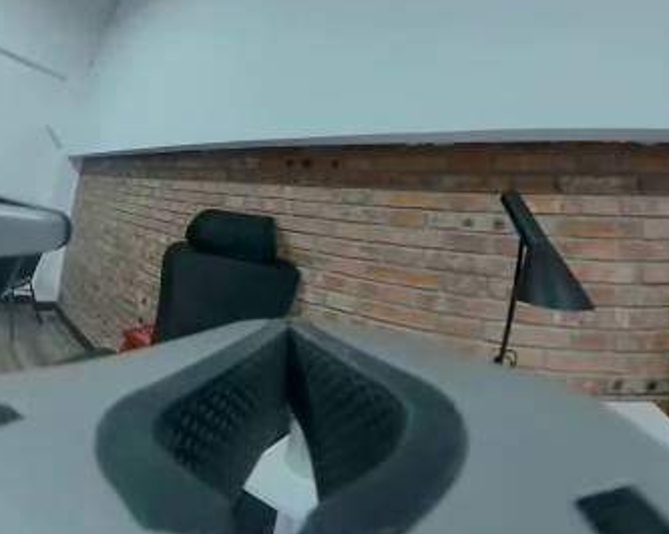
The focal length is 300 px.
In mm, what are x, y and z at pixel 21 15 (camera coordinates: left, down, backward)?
(2747, -1976, -1163)

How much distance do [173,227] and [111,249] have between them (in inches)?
28.23

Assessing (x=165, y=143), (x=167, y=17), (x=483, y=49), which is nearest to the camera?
(x=483, y=49)

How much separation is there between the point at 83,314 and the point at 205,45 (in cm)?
210.0

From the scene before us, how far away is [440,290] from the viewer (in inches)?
36.01

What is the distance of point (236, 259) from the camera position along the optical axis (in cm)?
109.7

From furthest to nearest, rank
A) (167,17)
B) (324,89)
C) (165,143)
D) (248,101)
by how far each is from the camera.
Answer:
(167,17), (165,143), (248,101), (324,89)

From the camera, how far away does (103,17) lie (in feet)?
6.14

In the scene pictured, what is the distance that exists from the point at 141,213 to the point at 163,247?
347mm

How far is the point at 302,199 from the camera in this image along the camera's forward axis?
1109mm

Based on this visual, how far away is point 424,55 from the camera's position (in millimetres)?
758

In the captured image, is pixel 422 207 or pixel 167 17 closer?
pixel 422 207

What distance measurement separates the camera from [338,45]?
87.7 cm

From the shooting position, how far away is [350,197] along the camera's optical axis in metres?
1.03

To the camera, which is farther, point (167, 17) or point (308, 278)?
point (167, 17)

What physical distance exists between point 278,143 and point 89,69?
2795 mm

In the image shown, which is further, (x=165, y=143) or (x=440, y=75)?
(x=165, y=143)

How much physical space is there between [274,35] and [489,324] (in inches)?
52.06

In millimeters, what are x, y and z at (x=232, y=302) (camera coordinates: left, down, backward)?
(356, 135, -1066)

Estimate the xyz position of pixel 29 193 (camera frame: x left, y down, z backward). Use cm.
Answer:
(263.4, -43.6, -182.4)

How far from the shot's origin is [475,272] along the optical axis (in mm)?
874

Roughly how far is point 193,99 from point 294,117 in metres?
0.67

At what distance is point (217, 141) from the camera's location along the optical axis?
44.08 inches
